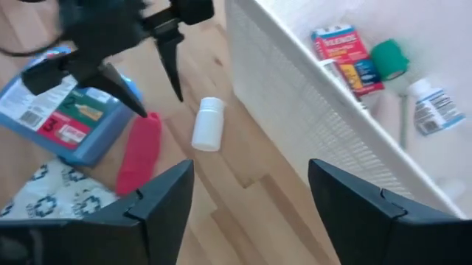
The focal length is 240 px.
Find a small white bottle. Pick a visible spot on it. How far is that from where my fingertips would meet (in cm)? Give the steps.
Where the fingertips would meet: pixel (259, 174), depth ≈ 10.9 cm
Small white bottle: pixel (210, 116), depth ≈ 34.5 cm
Ahead = object depth − fingertip depth = 34.5 − 10.9 = 23.6 cm
Right of the fingertips ≈ -4.7 cm
Down from the fingertips ≈ -4.2 cm
Straight-line distance = √(ahead² + right² + down²) = √(23.6² + (-4.7)² + (-4.2)²) = 24.4 cm
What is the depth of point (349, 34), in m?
0.393
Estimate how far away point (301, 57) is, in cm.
17.4
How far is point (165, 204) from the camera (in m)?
0.071
